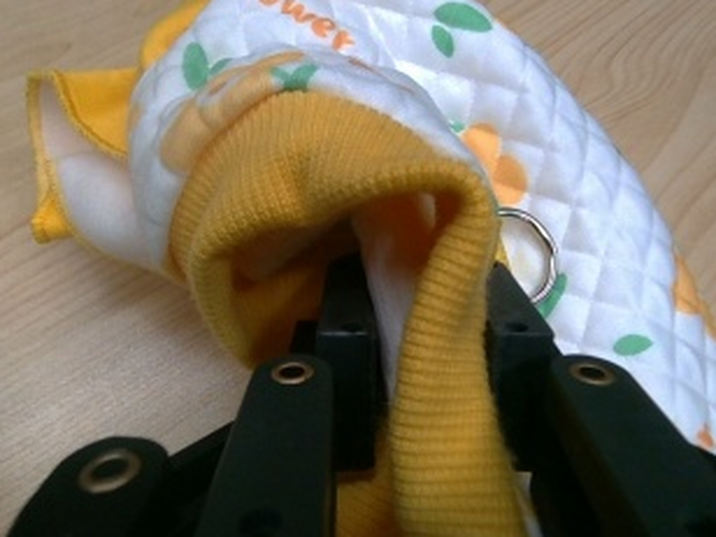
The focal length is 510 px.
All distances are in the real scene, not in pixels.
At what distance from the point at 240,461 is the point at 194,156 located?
0.051m

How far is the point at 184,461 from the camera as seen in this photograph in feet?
0.216

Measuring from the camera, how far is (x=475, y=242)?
7.3 centimetres

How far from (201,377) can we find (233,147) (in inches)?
3.46

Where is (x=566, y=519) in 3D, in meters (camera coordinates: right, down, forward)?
(0.028, 0.033, 0.067)

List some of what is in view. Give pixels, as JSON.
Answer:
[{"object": "metal snap ring", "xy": [535, 256]}]

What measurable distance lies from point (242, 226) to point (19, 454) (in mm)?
108

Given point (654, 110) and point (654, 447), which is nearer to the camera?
point (654, 447)

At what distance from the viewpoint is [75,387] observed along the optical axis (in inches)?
5.58

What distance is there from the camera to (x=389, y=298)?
0.085 m

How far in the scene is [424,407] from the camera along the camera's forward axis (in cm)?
7.0

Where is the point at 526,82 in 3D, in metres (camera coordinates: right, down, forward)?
(0.035, -0.039, 0.105)

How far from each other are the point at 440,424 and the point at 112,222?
8.0 cm

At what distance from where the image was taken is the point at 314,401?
66 millimetres

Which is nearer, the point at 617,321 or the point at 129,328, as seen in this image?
the point at 617,321

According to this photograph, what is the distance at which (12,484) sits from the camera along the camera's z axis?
0.130m

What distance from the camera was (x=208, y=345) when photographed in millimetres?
151

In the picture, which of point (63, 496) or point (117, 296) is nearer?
point (63, 496)
